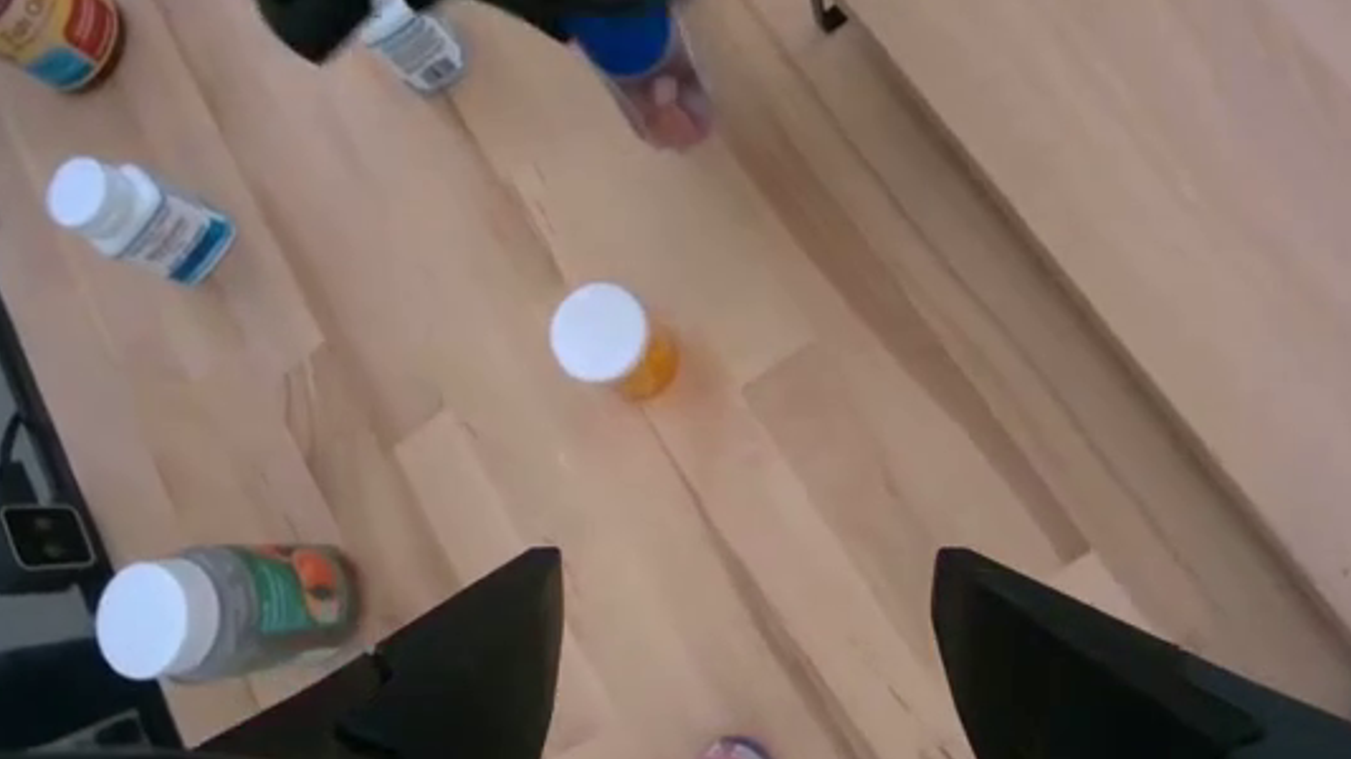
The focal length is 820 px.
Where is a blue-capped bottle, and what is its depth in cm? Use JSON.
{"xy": [638, 49], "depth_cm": 30.8}
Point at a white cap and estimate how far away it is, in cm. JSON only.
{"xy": [160, 600], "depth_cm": 34.5}
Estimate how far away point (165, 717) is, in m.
0.47
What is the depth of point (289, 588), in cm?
39.5
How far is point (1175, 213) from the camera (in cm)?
32.8
